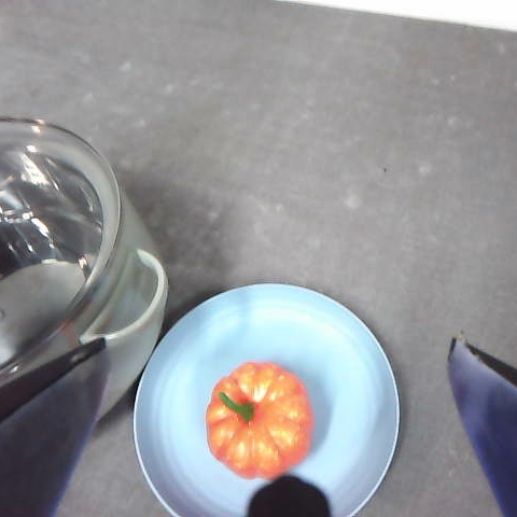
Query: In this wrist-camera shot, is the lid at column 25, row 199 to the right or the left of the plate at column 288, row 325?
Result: left
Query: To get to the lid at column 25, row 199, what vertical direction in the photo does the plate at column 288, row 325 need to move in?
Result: up
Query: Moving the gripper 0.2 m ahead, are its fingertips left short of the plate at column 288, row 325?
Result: yes
